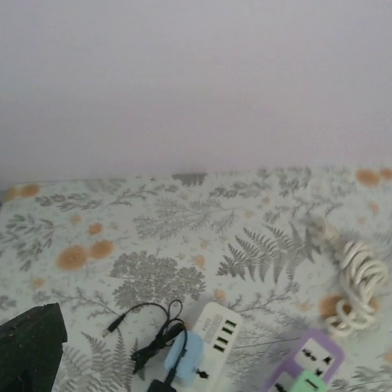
From the fingertips, how would one move along the gripper's axes to arrive at the blue adapter at (187, 358)? Give it in inches. Return JSON. Positive means right and up and forward.

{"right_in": -1.4, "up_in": -8.6, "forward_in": 6.8}

How distant is the purple strip at (308, 358) from the gripper fingertips? Give it in inches. Return JSON.

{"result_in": 13.4}

